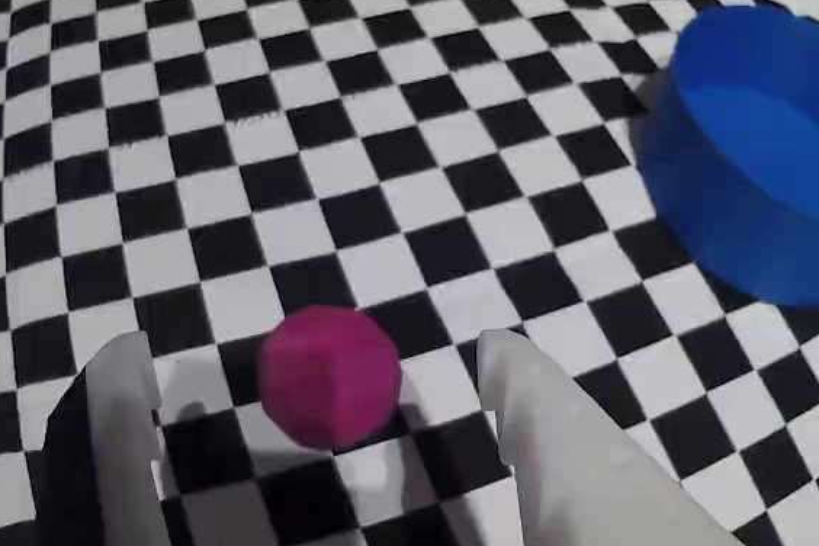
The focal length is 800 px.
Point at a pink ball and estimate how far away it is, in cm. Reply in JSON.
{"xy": [328, 376], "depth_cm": 17.5}
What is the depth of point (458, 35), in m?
0.29
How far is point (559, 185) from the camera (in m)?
0.25
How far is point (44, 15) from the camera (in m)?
0.29
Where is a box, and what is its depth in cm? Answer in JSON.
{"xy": [747, 186], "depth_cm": 20.0}
